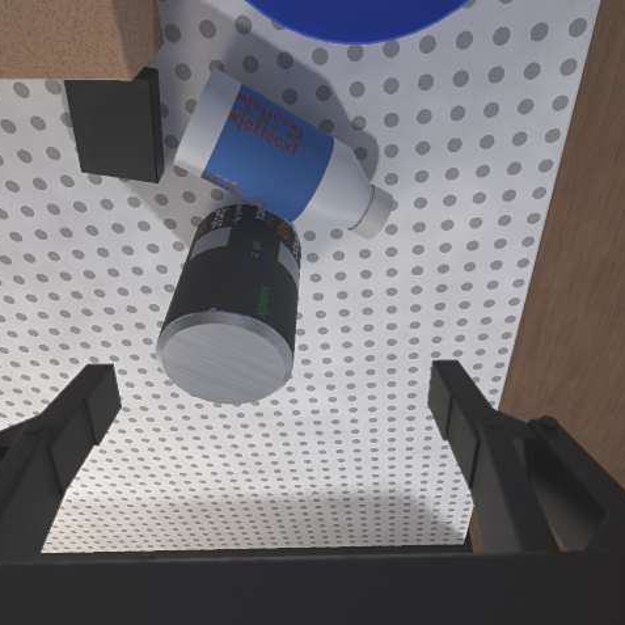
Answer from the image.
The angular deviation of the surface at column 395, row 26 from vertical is 7°.
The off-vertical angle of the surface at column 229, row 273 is 0°.
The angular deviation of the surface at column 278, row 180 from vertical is 82°.
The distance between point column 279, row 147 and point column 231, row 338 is 0.10 m.
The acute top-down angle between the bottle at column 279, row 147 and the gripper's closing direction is 30°.
